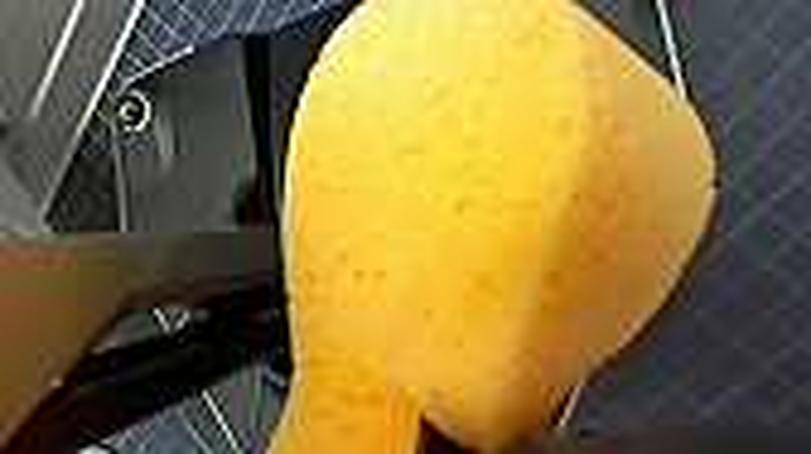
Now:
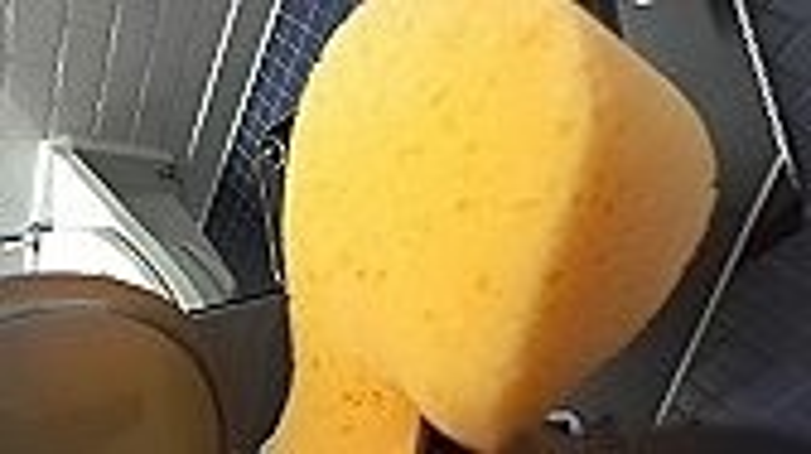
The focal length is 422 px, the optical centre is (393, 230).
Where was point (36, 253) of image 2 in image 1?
out of view
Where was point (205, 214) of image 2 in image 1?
[51, 194]
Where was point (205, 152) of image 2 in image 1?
[56, 114]
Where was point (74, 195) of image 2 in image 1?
out of view
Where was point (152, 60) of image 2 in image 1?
out of view
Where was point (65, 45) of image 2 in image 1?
out of view
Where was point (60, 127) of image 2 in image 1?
out of view
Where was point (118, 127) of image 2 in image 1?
out of view
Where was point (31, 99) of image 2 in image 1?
out of view
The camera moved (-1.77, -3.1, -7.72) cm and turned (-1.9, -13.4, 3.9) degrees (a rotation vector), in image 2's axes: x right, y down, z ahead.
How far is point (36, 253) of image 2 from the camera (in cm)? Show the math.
In image 1: out of view, so can't triangulate
Depth ≈ 90.9 cm
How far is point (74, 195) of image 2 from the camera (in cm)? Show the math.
In image 1: out of view, so can't triangulate
Depth ≈ 82.5 cm
